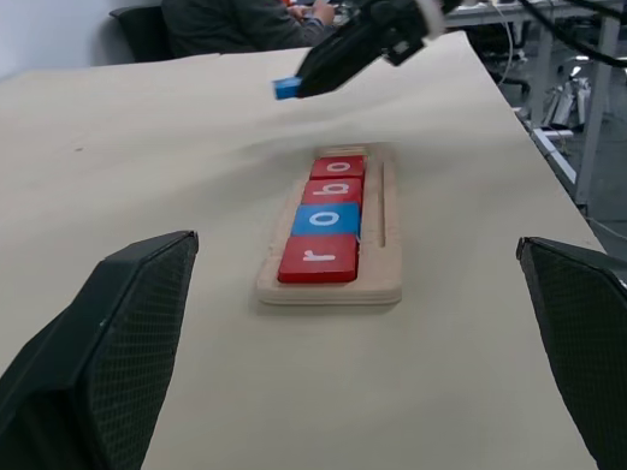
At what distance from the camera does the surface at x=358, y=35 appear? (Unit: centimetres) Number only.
30.9

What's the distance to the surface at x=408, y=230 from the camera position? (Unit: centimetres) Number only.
23.9

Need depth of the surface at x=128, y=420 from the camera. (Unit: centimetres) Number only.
6.9

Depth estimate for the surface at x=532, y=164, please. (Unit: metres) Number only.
0.287

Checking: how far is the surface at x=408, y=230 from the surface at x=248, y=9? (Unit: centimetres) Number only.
96.7

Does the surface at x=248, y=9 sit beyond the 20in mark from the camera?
yep

